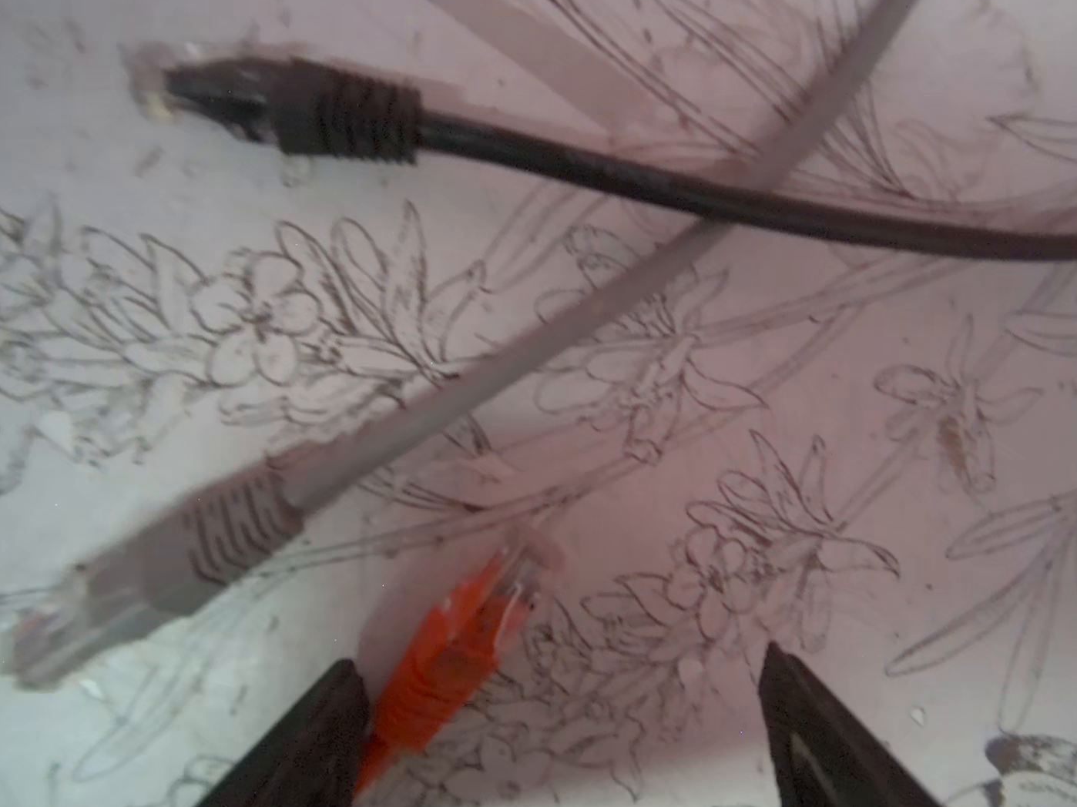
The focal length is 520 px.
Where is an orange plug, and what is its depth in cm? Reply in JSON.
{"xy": [471, 654], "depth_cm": 9.5}
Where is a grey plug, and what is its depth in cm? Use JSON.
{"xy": [159, 574], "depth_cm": 9.0}
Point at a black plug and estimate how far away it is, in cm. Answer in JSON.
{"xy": [287, 105], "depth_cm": 8.2}
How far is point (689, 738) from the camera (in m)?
0.11
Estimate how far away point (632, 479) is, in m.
0.11
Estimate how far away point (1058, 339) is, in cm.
12.8
